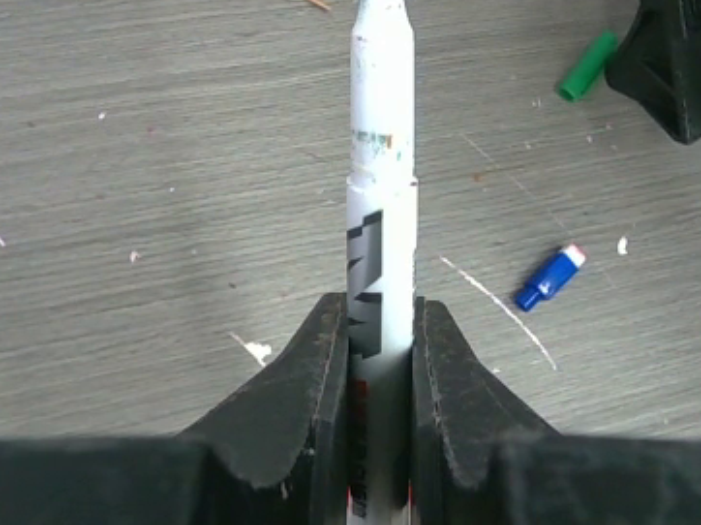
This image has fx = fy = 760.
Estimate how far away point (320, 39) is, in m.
0.367
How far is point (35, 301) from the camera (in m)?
0.325
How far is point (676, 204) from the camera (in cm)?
39.7
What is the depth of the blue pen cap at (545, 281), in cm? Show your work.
Actual size ≈ 4.0 cm
Endpoints: (520, 307), (577, 250)
Apparent size = √((577 - 520)² + (307 - 250)²) = 81 px
Distance = focal length · actual size / apparent size = 760 · 4.0 / 81 = 37.5 cm
